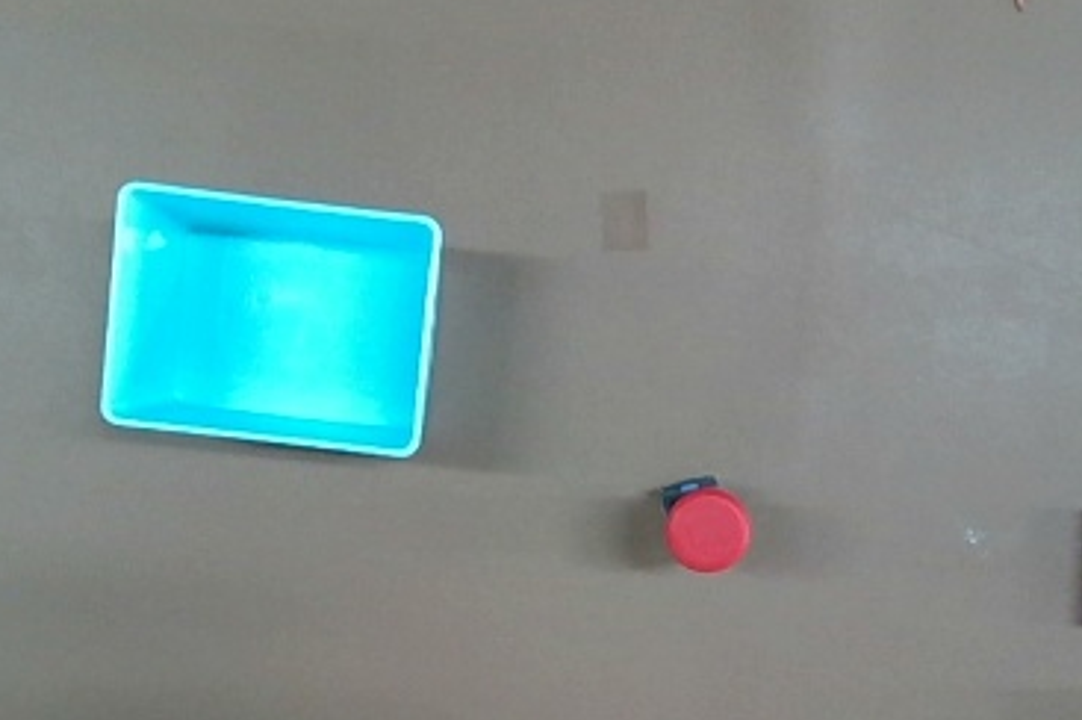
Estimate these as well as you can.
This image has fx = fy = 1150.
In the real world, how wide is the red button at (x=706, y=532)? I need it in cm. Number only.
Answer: 4.0
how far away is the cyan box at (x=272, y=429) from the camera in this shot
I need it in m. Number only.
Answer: 0.546
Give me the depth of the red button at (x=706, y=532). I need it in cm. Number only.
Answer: 52.1
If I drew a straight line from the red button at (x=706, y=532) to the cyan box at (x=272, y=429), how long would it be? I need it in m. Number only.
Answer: 0.212
